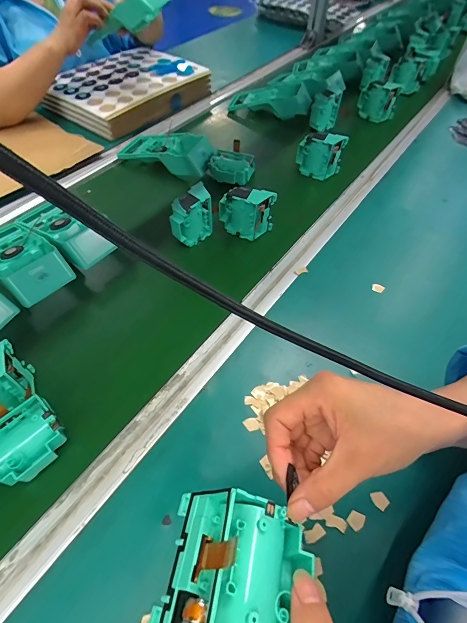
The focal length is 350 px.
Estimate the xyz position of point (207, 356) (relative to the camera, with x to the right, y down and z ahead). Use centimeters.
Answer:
(-3.3, 5.7, 44.0)

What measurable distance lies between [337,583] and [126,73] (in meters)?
0.990

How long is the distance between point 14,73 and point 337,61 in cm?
77.9

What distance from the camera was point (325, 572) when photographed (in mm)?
318

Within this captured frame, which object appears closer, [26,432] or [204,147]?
[26,432]

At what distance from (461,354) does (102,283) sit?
0.459 m

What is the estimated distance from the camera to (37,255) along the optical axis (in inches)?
20.25

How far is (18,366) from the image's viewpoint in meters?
0.390

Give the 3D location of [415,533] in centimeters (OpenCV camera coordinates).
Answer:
(17.1, 20.8, 32.6)

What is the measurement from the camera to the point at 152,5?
0.639m

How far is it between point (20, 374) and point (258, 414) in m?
0.273

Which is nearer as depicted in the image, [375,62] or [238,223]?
[238,223]

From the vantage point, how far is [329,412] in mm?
220

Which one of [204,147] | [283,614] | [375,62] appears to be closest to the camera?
[283,614]

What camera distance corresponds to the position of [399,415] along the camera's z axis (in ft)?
0.701

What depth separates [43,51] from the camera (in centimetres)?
67.7

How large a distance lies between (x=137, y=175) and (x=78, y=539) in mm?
632

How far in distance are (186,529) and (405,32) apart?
1.358 metres

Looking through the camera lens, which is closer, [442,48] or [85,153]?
[85,153]

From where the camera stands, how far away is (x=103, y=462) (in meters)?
0.364

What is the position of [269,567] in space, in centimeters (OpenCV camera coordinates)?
(2.1, 14.6, 19.9)

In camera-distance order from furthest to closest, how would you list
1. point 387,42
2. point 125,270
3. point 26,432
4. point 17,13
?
point 387,42, point 17,13, point 125,270, point 26,432

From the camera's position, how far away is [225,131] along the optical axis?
84.4 cm
